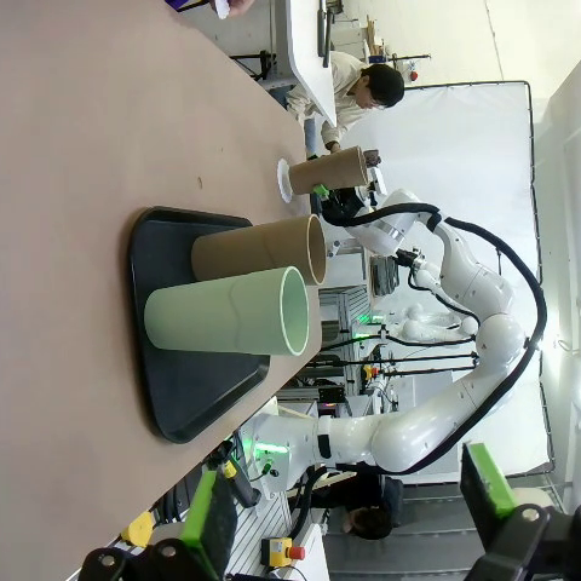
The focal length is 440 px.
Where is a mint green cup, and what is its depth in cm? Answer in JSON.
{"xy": [228, 317], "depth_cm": 39.2}
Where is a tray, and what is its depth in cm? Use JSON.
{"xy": [167, 392], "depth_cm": 45.4}
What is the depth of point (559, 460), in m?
3.824
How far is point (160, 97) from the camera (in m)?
0.446
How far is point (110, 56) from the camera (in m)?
0.347
